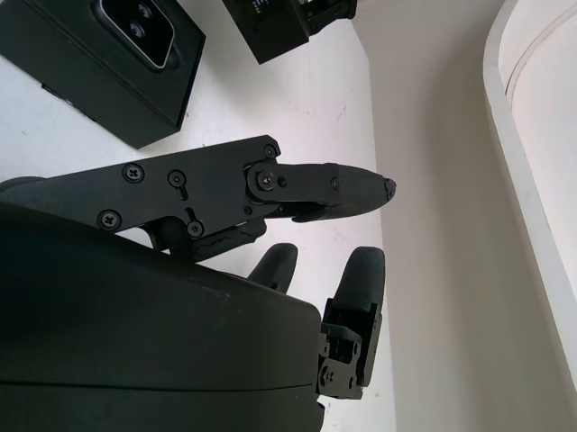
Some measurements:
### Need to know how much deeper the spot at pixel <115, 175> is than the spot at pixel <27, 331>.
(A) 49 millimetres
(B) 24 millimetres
(B) 24 millimetres

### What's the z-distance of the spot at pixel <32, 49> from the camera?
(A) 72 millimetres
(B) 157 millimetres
(B) 157 millimetres

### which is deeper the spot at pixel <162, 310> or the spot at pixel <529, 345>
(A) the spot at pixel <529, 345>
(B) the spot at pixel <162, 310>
(A) the spot at pixel <529, 345>

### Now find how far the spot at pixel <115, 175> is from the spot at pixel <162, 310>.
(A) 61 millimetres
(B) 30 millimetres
(B) 30 millimetres

